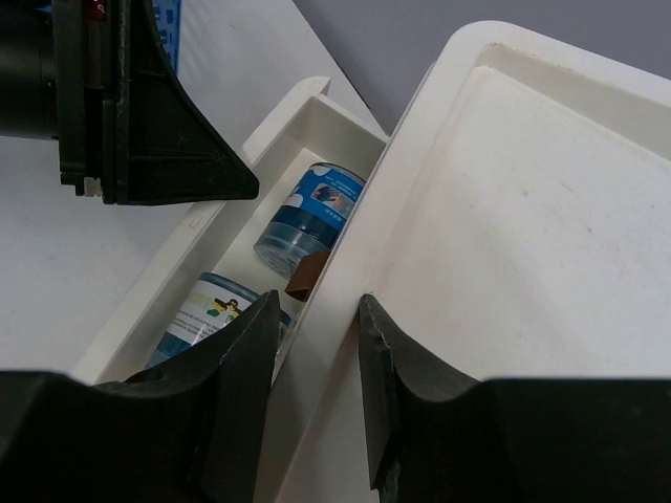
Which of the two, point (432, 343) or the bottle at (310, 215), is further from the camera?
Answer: I'd go with the bottle at (310, 215).
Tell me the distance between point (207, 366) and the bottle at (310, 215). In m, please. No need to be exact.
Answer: Roughly 0.18 m in a straight line.
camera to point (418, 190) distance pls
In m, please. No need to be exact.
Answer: 0.18 m.
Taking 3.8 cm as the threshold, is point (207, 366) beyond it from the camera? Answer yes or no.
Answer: Yes.
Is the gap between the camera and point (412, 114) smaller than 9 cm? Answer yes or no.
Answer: No.
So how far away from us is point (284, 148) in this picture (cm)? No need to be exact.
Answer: About 29 cm from the camera.
